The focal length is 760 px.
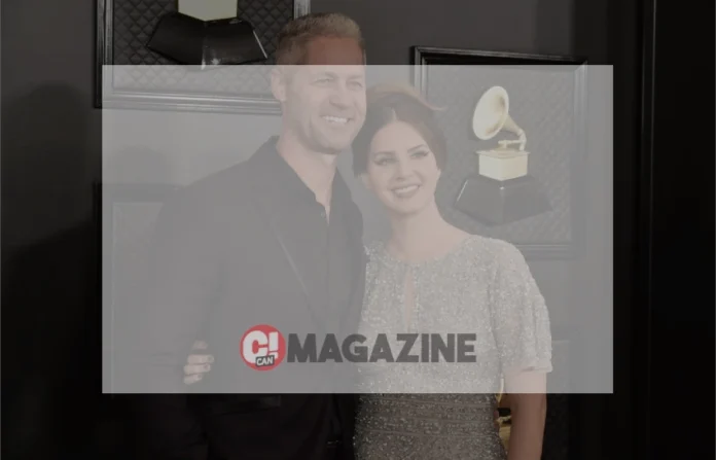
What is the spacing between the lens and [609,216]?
1.61 meters

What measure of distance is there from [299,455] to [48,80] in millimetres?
798

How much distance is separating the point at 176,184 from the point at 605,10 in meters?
0.96

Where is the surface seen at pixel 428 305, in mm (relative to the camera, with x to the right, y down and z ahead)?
(130, 138, 1402)

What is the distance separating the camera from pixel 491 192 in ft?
4.92

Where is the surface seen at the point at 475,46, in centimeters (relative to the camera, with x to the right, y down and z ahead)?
(24, -37, 154)

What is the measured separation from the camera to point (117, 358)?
1356 mm

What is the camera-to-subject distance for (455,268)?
4.59 feet

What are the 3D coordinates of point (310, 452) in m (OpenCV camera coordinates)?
(-0.08, 0.39, 1.34)

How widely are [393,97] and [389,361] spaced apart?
0.49m

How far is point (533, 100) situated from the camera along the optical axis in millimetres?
1540

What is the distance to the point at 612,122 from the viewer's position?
1.60 meters

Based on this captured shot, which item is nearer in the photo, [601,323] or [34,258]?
[34,258]

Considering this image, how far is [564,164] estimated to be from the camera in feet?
5.12

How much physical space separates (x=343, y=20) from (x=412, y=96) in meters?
0.19

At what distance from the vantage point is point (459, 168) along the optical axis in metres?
1.47

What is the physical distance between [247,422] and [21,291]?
463 millimetres

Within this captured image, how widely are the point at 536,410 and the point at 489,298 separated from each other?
0.24 meters

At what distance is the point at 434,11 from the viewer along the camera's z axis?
1528 millimetres

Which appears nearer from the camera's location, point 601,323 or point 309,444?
point 309,444
